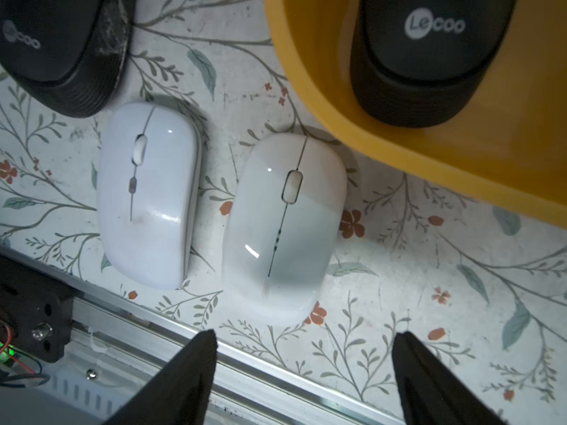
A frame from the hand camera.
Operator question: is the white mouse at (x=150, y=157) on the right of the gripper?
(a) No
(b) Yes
a
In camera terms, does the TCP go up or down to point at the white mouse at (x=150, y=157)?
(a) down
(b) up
b
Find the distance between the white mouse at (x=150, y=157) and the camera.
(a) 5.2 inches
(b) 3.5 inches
a
